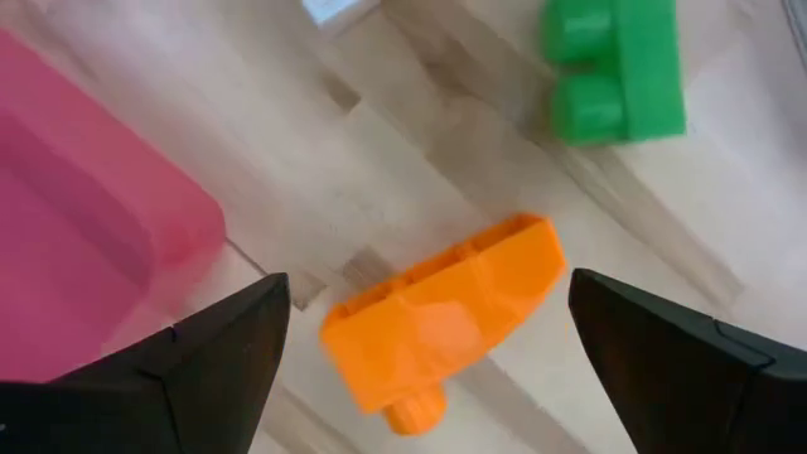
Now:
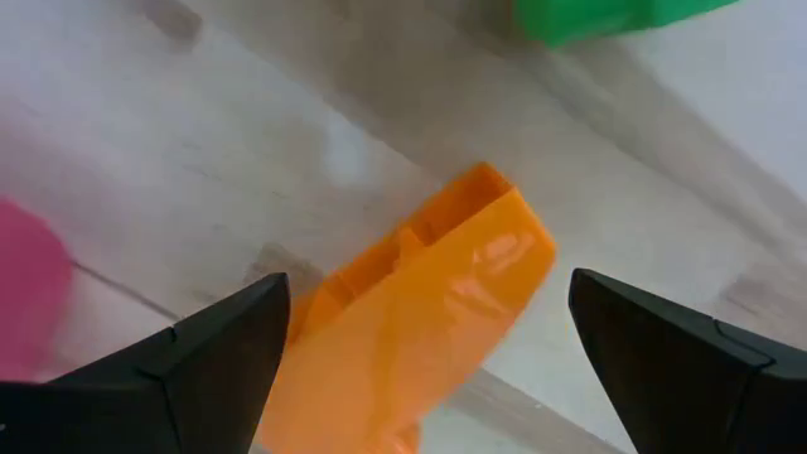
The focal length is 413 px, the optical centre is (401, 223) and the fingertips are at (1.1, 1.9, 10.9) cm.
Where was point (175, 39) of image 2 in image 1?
[341, 108]
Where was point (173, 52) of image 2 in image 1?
[337, 115]
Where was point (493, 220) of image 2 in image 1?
[524, 239]
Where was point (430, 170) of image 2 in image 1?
[484, 212]
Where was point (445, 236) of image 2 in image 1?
[491, 247]
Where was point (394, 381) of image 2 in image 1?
[428, 349]
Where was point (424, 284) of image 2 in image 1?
[471, 277]
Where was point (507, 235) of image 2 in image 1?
[533, 250]
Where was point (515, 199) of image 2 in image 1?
[545, 226]
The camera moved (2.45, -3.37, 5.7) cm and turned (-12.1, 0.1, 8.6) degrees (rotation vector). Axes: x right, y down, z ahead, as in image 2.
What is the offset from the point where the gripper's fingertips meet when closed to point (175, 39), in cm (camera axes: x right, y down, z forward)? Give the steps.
Match in image 1: (341, 108)
Lens distortion: small
With the camera's turn undone = (341, 108) rotated by (12.1, -0.1, -8.6) degrees = (310, 19)
Disparity in x = 310 − 175 = 135 px
Pixels from centre = 310 − 401 = -91 px
Depth = (focal length × move right − pixels from centre × move ahead) ÷ disparity = (413 × 2.45 − (-91) × 5.7) ÷ 135 = (1011.85 − (-518.7)) ÷ 135 = 1530.55 ÷ 135 = 11.3 cm
Right of the camera = (x − centre x) × depth ÷ focal length = (175 − 401) × 11.3 ÷ 413 = -6.2 cm
Down from the camera = (y − centre y) × depth ÷ focal length = (39 − 223) × 11.3 ÷ 413 = -5.0 cm
From the fingertips = (right, down, depth) − fingertips = (-6.2, -5.0, 11.3) − (1.1, 1.9, 10.9) = (-7.3, -6.9, 0.4) cm
Between the fingers? no
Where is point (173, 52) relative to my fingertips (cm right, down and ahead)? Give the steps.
Match in image 1: (337, 115)
Lens distortion: small
With the camera's turn undone = (337, 115) rotated by (12.1, -0.1, -8.6) degrees = (308, 27)
Disparity in x = 308 − 173 = 135 px
Pixels from centre = 308 − 401 = -93 px
Depth = (focal length × move right − pixels from centre × move ahead) ÷ disparity = (413 × 2.45 − (-93) × 5.7) ÷ 135 = (1011.85 − (-530.1)) ÷ 135 = 1541.95 ÷ 135 = 11.4 cm
Right of the camera = (x − centre x) × depth ÷ focal length = (173 − 401) × 11.4 ÷ 413 = -6.3 cm
Down from the camera = (y − centre y) × depth ÷ focal length = (52 − 223) × 11.4 ÷ 413 = -4.7 cm
From the fingertips = (right, down, depth) − fingertips = (-6.3, -4.7, 11.4) − (1.1, 1.9, 10.9) = (-7.4, -6.6, 0.5) cm
Between the fingers? no
